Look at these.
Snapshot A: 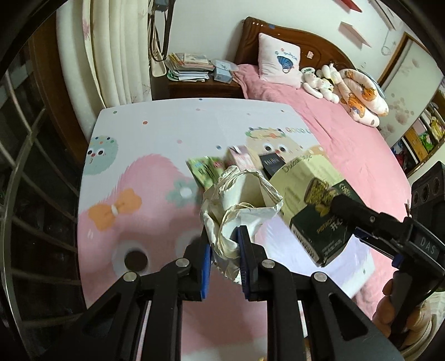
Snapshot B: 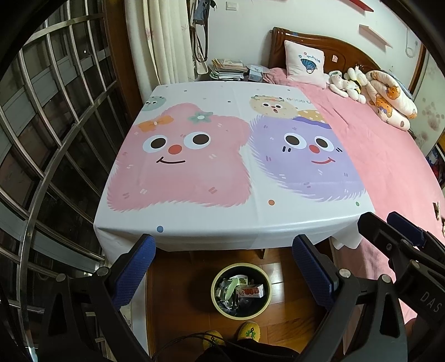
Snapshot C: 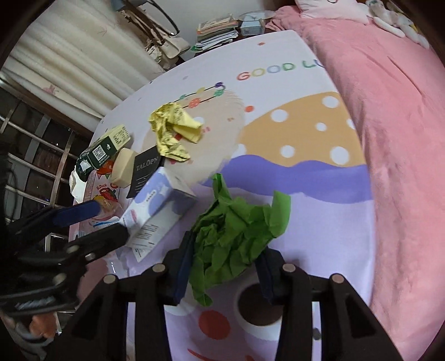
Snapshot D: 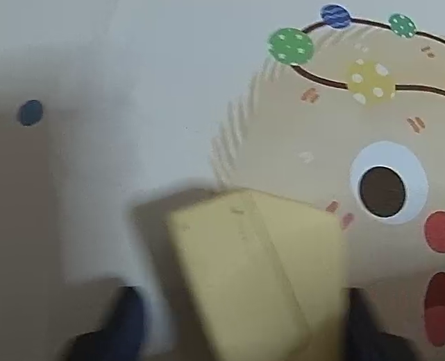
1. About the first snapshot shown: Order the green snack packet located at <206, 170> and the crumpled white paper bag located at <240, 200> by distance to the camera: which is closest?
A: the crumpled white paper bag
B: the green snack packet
A
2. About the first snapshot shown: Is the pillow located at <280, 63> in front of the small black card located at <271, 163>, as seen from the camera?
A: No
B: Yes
A
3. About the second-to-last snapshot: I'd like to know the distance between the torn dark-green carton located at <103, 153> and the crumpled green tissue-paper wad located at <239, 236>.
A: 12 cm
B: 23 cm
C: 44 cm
B
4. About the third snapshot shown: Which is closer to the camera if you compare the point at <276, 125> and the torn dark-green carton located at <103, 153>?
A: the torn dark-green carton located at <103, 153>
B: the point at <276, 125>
B
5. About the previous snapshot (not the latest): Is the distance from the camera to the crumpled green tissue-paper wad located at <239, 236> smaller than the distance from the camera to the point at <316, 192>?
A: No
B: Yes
B
